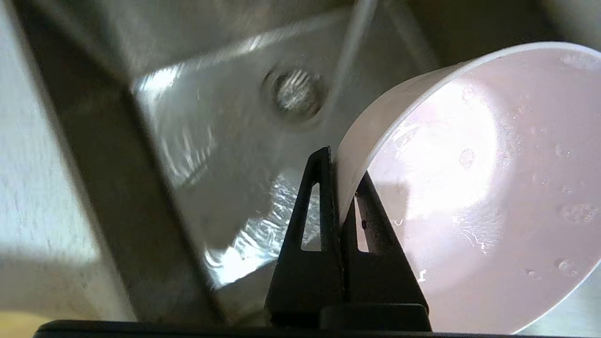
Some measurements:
the bowl @ x=469, y=188 depth: 17 centimetres.
the round drain strainer @ x=295, y=91 depth: 49 centimetres.
pixel x=301, y=157 depth: 47 centimetres.
pixel x=65, y=96 depth: 26 centimetres.
pixel x=373, y=29 depth: 52 centimetres.
pixel x=229, y=95 depth: 47 centimetres.
measured depth of pixel x=271, y=196: 46 centimetres.
pixel x=143, y=110/pixel x=516, y=230 farther from lens: Pixel x=143, y=110.
